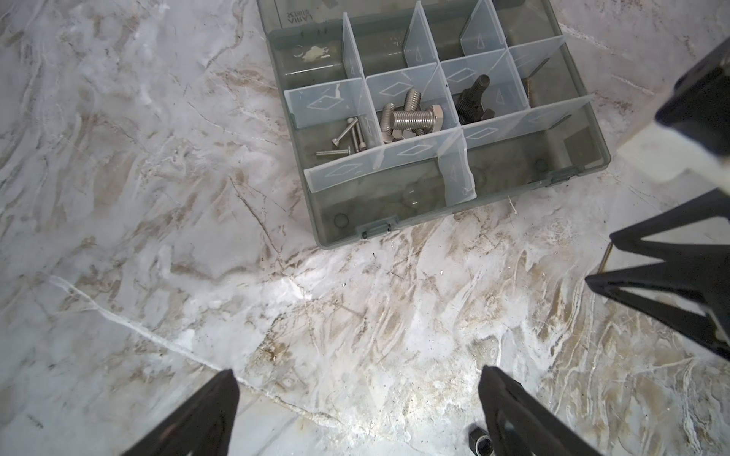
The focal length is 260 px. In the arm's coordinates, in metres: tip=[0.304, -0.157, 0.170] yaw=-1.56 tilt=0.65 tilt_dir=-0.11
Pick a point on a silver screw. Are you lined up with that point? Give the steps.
Silver screw: at (353, 119)
Where the gripper would land if it went straight down: (342, 327)
Gap right in the image ≈ 0.011 m
Gap up in the image ≈ 0.201 m
Image right, in the arm's axes = (cos(yaw), sin(yaw)) = (cos(-1.56), sin(-1.56)) = (0.011, -1.000)
Image up, in the arm's axes = (-sin(yaw), cos(yaw)) = (1.000, 0.011)
Move = gap right × image right + gap up × image up = 0.011 × (0.011, -1.000) + 0.201 × (1.000, 0.011) = (0.201, -0.009) m
New position = tip + move = (0.304, -0.157) + (0.201, -0.009) = (0.505, -0.166) m
Length of the move = √(0.201² + (-0.009)²) = 0.201 m
Lined up (within 0.02 m)? 0.201 ≥ 0.02, so no
